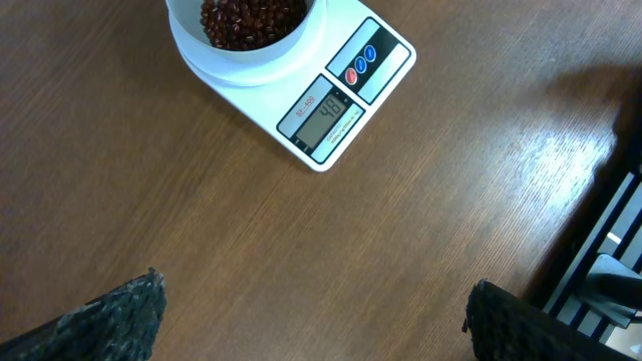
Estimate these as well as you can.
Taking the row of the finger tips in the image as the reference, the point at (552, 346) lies below it.
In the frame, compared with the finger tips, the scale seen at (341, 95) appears higher.
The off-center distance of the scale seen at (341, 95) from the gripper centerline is 0.7 inches to the right.
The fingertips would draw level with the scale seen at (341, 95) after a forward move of 9.4 inches.
